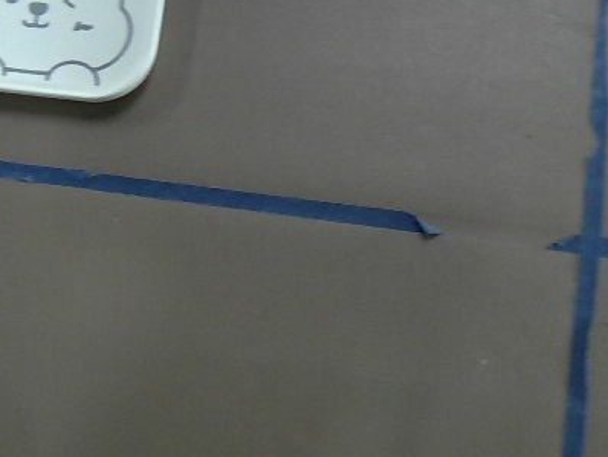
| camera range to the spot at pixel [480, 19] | 38.8 centimeters |
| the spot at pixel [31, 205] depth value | 37.6 centimeters |
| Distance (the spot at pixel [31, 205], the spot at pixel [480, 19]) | 26.2 centimeters |
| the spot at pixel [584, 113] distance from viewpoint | 37.9 centimeters |
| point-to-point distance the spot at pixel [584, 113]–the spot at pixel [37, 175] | 29.2 centimeters |
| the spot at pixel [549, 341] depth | 36.2 centimeters |
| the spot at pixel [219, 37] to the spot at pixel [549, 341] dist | 23.4 centimeters |
